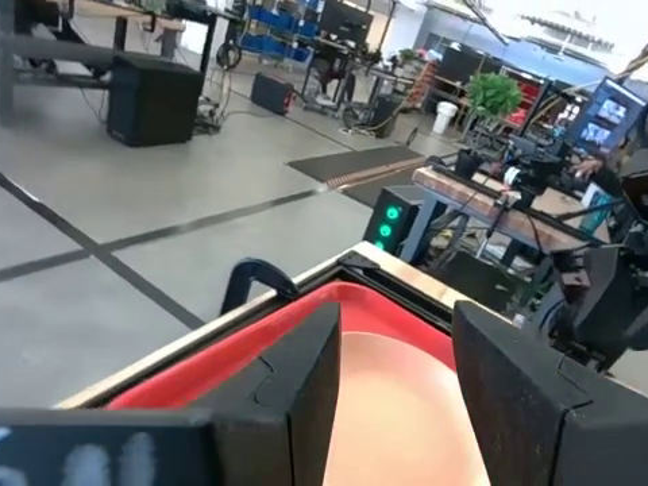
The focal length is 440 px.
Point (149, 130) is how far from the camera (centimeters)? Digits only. 329.7
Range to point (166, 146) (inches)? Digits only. 136.4
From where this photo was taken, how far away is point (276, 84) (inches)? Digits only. 205.4
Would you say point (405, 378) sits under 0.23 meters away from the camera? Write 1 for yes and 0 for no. 0
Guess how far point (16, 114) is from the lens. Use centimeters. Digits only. 314.4
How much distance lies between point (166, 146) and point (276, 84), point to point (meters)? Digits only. 2.181
